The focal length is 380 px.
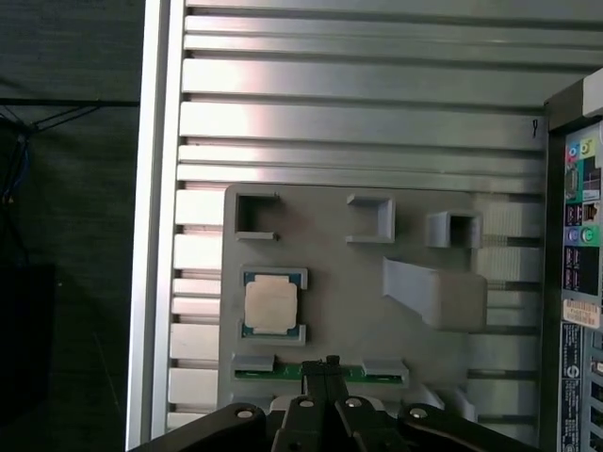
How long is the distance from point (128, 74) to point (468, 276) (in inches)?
51.25

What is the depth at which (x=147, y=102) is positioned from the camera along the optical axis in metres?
0.336

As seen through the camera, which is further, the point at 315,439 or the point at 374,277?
the point at 374,277

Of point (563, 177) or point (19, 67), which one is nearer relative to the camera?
point (563, 177)

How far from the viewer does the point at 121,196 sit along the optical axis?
118.7cm

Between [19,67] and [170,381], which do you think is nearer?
[170,381]

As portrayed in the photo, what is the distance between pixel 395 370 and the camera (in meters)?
0.300

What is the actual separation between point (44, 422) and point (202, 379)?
46.71 inches

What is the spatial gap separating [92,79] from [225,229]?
45.81 inches

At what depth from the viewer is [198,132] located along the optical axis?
336mm

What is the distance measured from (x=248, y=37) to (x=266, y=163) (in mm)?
117

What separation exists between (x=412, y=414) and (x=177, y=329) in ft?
0.878

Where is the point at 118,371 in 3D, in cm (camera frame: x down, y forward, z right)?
(44.4, 116.2, -56.9)

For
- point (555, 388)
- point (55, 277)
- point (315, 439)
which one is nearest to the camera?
point (315, 439)

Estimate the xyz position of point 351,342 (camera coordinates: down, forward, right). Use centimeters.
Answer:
(9.7, 32.4, 4.5)

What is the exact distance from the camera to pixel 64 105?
3.352 ft

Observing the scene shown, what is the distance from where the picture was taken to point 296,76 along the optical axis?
336mm

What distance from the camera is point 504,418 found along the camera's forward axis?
330mm

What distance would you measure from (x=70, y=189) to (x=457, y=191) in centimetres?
122.7

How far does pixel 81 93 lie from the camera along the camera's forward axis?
1.194 m

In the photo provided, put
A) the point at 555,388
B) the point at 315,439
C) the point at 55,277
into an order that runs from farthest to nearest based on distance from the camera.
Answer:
the point at 55,277 → the point at 555,388 → the point at 315,439

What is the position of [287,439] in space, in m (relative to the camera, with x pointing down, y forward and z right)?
(0.050, 0.088, -0.003)

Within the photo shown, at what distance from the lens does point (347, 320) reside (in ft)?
1.064
